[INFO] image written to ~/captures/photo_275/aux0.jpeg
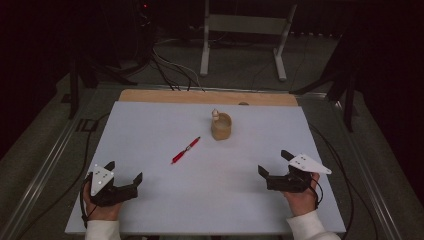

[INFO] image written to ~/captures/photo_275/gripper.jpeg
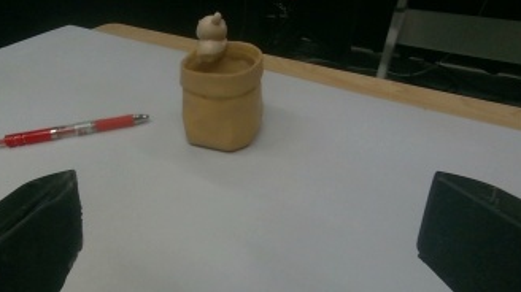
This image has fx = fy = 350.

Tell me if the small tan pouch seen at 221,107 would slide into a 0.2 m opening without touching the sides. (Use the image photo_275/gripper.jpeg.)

Yes

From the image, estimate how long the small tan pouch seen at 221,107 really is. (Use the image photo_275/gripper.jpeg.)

Probably 0.119 m.

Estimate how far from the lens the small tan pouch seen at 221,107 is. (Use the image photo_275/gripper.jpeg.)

The small tan pouch seen at 221,107 sits about 0.284 m away.

